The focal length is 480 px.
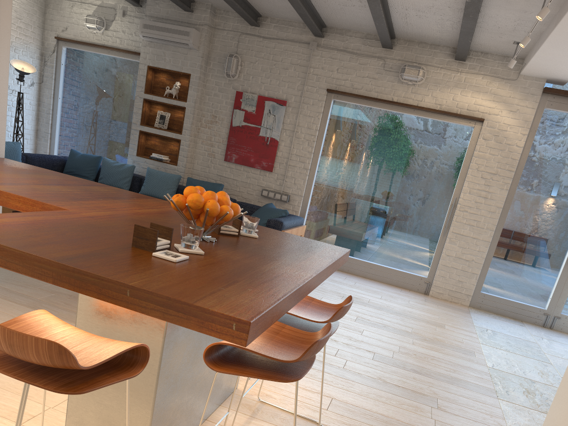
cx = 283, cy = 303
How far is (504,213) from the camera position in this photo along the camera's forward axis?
6133 mm

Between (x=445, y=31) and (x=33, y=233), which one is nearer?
(x=33, y=233)

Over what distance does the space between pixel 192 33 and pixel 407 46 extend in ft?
9.10

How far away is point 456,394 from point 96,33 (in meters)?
7.12

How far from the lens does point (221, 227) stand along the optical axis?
93.1 inches

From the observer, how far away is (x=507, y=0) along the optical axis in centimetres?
422

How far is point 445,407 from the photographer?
3.24 m

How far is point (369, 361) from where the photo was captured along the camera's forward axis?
374 cm

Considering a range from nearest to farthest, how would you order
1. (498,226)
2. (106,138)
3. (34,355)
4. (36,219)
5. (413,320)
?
1. (34,355)
2. (36,219)
3. (413,320)
4. (498,226)
5. (106,138)

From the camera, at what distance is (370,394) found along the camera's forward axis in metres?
3.18

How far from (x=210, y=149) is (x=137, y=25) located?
203 cm

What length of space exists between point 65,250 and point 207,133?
5938mm

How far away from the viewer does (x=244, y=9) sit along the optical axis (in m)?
6.00

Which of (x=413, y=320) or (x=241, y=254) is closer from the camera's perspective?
(x=241, y=254)

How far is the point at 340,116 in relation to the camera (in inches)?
256

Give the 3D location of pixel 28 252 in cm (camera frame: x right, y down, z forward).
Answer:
(-74, -15, 141)

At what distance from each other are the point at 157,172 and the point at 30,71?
2289mm

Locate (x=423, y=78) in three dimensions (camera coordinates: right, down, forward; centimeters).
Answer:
(171, -275, 593)

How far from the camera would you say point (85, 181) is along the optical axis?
10.3 feet

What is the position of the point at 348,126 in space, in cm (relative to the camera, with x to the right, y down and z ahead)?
(87, -237, 650)

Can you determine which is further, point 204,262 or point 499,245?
point 499,245

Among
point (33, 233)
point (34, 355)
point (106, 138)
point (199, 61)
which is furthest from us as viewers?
point (106, 138)

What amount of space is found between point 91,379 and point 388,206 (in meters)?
5.72
